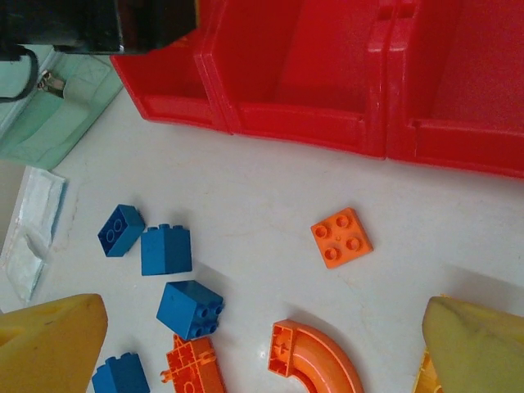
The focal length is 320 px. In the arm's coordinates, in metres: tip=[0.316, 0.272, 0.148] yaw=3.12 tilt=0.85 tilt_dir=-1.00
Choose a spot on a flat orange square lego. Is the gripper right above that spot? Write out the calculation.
Flat orange square lego: at (341, 237)
Spot straight below the gripper: (377, 286)
Error right in the picture ≈ -0.019 m
Error up in the picture ≈ 0.032 m
Picture right, in the arm's axes = (cos(yaw), sin(yaw)) = (cos(3.12), sin(3.12)) = (-1.000, 0.022)
Picture up, in the arm's axes = (-sin(yaw), cos(yaw)) = (-0.022, -1.000)
Move = error right * picture right + error up * picture up = -0.019 * (-1.000, 0.022) + 0.032 * (-0.022, -1.000) = (0.018, -0.032) m
Goal = tip + move = (0.316, 0.272) + (0.018, -0.032) = (0.334, 0.240) m
Length of the move = sqrt(0.018^2 + (-0.032)^2) = 0.037 m
Lined up (within 0.02 m)? 0.037 >= 0.02, so no
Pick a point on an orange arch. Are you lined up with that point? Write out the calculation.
Orange arch: at (315, 360)
Spot straight below the gripper: (377, 286)
Error right in the picture ≈ -0.039 m
Error up in the picture ≈ -0.047 m
Picture right, in the arm's axes = (cos(yaw), sin(yaw)) = (cos(3.12), sin(3.12)) = (-1.000, 0.022)
Picture up, in the arm's axes = (-sin(yaw), cos(yaw)) = (-0.022, -1.000)
Move = error right * picture right + error up * picture up = -0.039 * (-1.000, 0.022) + (-0.047) * (-0.022, -1.000) = (0.040, 0.046) m
Goal = tip + move = (0.316, 0.272) + (0.040, 0.046) = (0.356, 0.318) m
Length of the move = sqrt(0.040^2 + 0.046^2) = 0.061 m
Lined up (within 0.02 m)? 0.061 >= 0.02, so no
